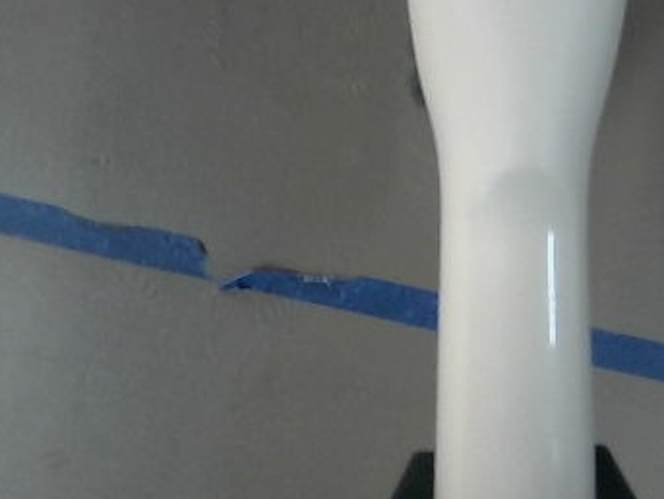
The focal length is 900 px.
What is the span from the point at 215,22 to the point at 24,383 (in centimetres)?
10.4

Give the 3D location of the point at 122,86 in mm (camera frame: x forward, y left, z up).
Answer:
(228, 52, 41)

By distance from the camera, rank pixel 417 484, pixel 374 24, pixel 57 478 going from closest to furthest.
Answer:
pixel 417 484
pixel 374 24
pixel 57 478

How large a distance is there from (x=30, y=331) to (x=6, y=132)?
0.166 ft

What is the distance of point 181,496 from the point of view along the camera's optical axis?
24.2cm

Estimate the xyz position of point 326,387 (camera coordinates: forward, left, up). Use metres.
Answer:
(0.235, 0.001, -0.035)

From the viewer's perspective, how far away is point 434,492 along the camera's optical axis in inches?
5.48

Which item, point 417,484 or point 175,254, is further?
point 175,254

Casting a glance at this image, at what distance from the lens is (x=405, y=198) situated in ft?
0.740

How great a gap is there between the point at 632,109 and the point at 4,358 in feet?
0.559

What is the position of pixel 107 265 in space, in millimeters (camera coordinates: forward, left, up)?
(235, 56, -4)

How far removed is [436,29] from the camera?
15.6 centimetres

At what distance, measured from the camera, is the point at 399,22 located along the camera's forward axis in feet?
0.720

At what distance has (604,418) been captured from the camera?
0.229 metres

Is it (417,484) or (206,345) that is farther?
(206,345)

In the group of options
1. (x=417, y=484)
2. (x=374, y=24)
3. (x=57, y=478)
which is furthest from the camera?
(x=57, y=478)

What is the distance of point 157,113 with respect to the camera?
22.8cm

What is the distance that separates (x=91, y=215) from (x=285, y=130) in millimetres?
53

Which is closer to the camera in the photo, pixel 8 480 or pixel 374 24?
pixel 374 24

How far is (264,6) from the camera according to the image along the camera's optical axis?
0.728ft

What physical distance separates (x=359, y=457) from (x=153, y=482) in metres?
0.053

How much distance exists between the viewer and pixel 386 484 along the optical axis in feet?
0.778

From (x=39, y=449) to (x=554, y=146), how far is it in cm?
16.2
